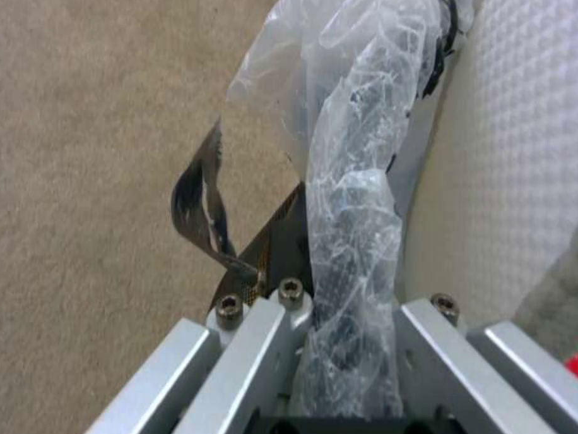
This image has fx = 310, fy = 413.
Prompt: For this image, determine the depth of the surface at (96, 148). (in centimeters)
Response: The depth is 46.3 cm.

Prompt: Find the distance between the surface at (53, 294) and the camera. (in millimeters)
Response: I'd say 376 mm.

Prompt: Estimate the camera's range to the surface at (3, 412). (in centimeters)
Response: Its depth is about 32.3 cm.

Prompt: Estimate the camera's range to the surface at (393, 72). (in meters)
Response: Around 0.114 m.

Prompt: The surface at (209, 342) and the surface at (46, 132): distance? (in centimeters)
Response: Straight line: 51.0 cm.

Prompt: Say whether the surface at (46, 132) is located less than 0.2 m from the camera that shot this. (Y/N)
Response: N

